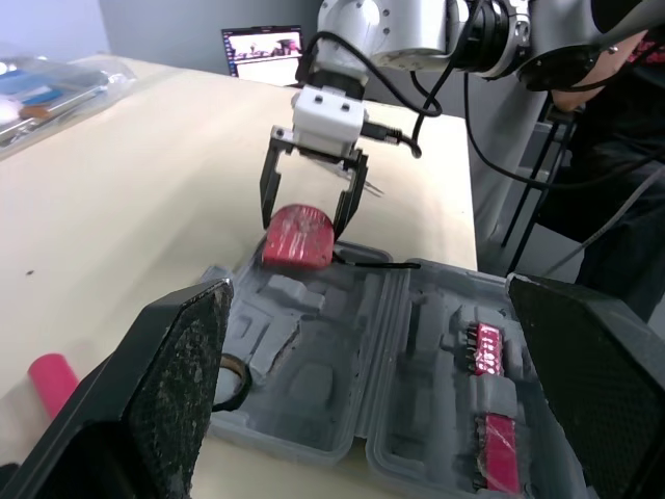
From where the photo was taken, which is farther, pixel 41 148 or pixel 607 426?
pixel 41 148

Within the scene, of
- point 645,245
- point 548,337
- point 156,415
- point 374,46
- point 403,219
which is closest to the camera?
point 156,415

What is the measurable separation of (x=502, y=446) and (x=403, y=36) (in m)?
0.284

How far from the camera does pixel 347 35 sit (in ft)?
1.012

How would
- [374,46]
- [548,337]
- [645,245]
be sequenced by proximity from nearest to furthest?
[548,337], [374,46], [645,245]

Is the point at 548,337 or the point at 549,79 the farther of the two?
the point at 549,79

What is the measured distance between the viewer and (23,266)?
0.331 metres

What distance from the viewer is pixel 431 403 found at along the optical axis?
25.7cm

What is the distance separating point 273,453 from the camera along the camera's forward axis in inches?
8.89

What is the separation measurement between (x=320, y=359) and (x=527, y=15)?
1.007ft

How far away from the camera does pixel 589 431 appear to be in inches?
2.82

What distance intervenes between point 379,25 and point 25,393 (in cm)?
34.4

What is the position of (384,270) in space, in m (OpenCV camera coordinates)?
(0.039, 0.022, 0.353)

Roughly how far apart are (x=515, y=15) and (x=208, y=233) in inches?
12.52

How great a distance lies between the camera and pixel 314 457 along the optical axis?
21.7 centimetres

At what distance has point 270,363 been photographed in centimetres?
26.9

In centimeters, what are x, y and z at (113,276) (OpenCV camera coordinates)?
(-18.4, 2.5, 33.3)

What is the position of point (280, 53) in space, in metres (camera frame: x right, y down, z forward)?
(-0.163, -0.527, 1.132)

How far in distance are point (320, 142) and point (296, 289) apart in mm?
117

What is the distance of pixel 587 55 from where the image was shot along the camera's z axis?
311 millimetres

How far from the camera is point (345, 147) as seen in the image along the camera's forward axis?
1.071 feet

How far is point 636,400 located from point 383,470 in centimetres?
17.5

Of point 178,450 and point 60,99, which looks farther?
point 60,99
